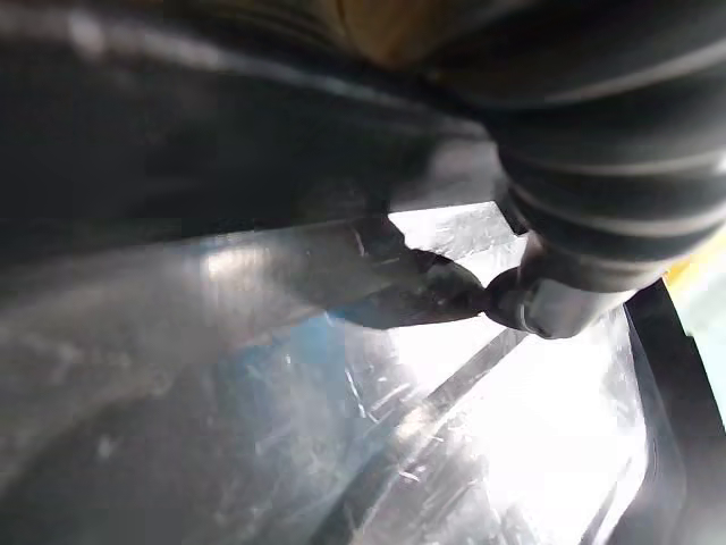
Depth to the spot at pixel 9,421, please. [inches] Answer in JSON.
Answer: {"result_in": 2.6}
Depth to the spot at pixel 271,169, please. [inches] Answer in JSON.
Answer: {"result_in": 2.6}
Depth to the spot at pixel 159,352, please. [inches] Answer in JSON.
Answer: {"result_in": 3.1}
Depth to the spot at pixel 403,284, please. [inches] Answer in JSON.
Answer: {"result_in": 4.2}
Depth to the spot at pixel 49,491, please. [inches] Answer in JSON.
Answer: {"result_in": 2.7}
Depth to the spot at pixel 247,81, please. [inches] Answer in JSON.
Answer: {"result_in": 1.9}
